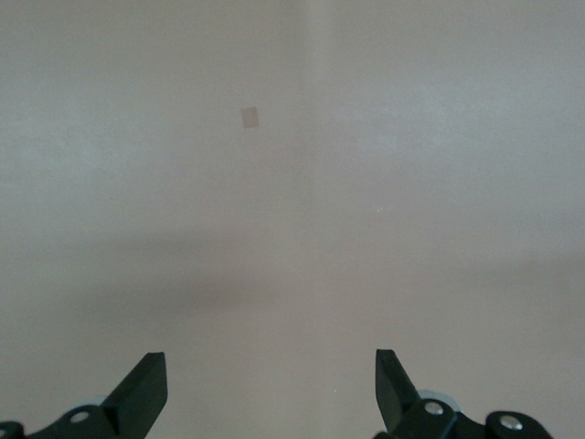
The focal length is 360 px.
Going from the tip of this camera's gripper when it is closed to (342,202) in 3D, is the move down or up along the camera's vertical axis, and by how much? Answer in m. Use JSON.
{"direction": "up", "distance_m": 0.095}

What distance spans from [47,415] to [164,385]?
649 mm

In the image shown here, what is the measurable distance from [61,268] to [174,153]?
0.266 m

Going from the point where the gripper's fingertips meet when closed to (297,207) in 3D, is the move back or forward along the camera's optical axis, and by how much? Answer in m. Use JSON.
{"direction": "forward", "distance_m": 0.392}

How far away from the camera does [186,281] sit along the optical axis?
0.575m

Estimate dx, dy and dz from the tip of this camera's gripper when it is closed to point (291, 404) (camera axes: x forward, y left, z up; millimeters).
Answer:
(447, -3, -252)

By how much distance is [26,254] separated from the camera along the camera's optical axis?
566 mm

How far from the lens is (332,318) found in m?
0.586

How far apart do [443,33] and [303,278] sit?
42.5 cm

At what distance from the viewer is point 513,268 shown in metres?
0.573

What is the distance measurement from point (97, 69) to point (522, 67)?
0.633 m

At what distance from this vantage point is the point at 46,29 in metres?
0.514

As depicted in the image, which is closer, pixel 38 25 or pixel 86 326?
pixel 38 25

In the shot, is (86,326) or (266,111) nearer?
(266,111)

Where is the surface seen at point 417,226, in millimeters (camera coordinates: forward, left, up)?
(561, -193, -5)

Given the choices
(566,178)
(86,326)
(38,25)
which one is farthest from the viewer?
(86,326)

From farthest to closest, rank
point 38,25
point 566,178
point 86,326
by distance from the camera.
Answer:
point 86,326 → point 566,178 → point 38,25

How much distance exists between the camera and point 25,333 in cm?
58.7

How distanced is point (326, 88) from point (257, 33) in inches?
5.06

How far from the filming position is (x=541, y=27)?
515 mm

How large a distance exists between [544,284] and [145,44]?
730 millimetres

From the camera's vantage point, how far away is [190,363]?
59.8 cm

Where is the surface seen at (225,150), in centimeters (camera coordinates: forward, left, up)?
(54.2, 10.7, 11.2)

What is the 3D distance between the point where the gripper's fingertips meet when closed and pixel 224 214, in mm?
413

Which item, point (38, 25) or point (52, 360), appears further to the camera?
point (52, 360)

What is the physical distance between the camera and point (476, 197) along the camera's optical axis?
554mm

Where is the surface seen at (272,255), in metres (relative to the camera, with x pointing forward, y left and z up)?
(0.568, 0.036, -0.051)
